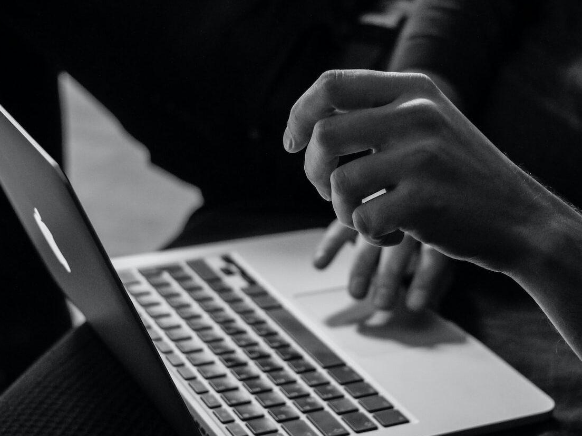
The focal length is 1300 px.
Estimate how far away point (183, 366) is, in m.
0.887
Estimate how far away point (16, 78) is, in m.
1.313
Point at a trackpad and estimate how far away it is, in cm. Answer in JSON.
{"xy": [377, 325], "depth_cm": 96.6}
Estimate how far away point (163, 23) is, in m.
1.190
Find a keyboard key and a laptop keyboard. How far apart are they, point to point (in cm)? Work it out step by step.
Keyboard key: at (305, 338), depth ≈ 93.1 cm
Laptop keyboard: at (253, 358), depth ≈ 89.9 cm
Difference in the image plane ≈ 3.7 cm
Depth difference = 93.1 - 89.9 = 3.2 cm
Total distance = √(difference in the image plane² + depth difference²) = √(3.7² + 3.2²) = 4.9 cm
